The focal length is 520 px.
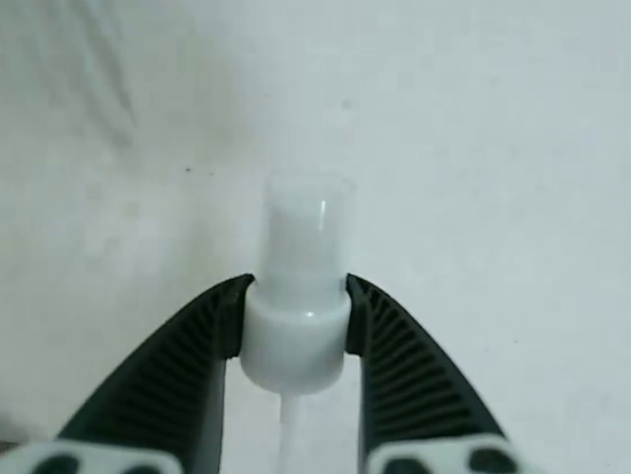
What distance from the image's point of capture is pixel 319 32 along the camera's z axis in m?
0.16

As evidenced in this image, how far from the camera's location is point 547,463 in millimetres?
231

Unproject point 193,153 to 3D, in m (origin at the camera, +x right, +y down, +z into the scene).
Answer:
(-0.041, -0.028, 0.173)

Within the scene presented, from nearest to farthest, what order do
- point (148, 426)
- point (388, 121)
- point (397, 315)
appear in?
point (148, 426) < point (397, 315) < point (388, 121)

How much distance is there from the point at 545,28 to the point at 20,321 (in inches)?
8.15

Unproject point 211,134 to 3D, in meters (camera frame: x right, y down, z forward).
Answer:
(-0.034, -0.034, 0.171)

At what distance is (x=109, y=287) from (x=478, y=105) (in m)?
0.15

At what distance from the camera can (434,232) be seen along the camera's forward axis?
0.618 feet

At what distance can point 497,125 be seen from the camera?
0.18 metres

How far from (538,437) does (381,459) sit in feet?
0.58

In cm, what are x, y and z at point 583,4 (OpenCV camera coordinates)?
(8.5, -7.4, 16.4)

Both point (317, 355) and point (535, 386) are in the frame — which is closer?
point (317, 355)

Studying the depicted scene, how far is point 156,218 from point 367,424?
0.12m

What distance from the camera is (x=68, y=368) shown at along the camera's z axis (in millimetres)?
201

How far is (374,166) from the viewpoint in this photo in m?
0.18

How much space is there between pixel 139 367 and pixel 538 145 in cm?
14.8

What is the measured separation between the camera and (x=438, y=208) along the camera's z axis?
185 millimetres

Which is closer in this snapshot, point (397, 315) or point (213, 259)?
point (397, 315)

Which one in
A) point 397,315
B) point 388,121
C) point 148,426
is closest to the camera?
point 148,426

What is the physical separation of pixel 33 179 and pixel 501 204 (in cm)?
16.2

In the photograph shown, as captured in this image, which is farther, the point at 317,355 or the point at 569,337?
the point at 569,337

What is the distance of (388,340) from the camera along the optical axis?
4.48 inches

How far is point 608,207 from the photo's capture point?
189 mm
